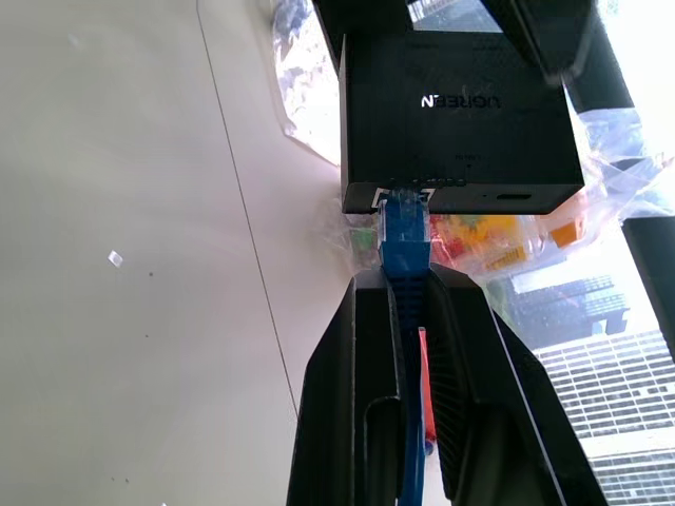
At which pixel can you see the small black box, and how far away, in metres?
[460,106], 0.097 metres

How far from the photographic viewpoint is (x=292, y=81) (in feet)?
1.390

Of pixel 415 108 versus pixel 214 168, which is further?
pixel 214 168

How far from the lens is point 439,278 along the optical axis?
0.086 m

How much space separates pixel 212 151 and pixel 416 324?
0.221 meters

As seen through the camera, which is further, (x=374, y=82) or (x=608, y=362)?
(x=608, y=362)

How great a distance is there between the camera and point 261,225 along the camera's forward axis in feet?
0.950

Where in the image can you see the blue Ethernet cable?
(403, 238)

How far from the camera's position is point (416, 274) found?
0.300 ft

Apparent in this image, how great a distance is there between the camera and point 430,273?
91 mm

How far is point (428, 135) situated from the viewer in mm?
95

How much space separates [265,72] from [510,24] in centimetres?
34.1

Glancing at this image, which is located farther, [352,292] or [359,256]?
[359,256]

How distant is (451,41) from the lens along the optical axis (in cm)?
10.2

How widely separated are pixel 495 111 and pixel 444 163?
0.019m

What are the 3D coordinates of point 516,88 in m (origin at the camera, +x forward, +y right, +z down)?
(0.097, 0.043, -0.039)

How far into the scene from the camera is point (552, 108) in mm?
96

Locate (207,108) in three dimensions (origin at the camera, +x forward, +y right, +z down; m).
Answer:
(0.287, -0.086, -0.100)
